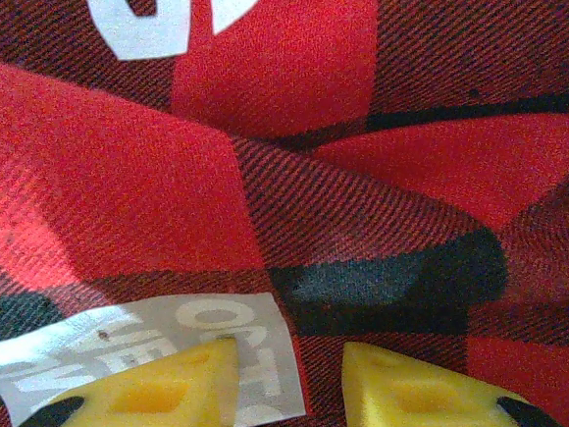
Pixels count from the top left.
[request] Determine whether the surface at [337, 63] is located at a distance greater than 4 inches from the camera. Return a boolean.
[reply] False
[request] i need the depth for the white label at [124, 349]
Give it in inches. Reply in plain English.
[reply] 3.4 inches.
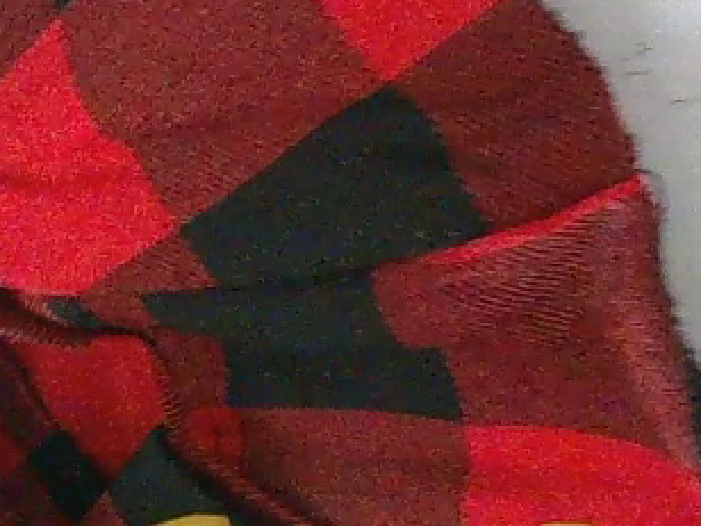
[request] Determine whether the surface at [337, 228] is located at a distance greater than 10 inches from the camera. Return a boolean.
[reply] False
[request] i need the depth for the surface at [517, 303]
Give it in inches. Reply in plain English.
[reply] 4.7 inches.
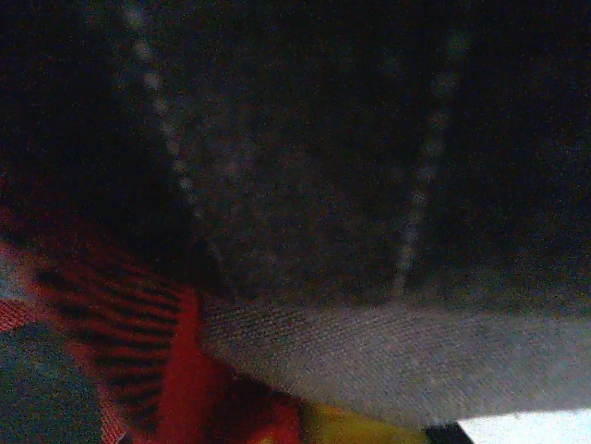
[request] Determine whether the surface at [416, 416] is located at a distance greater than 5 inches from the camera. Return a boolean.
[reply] False
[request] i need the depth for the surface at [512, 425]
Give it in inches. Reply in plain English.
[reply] 3.6 inches.
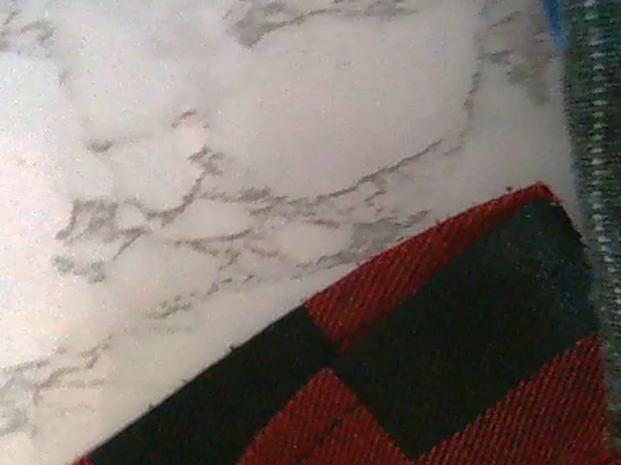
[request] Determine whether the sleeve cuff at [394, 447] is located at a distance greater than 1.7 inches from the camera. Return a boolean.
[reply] True
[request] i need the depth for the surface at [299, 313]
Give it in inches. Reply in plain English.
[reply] 3.7 inches.
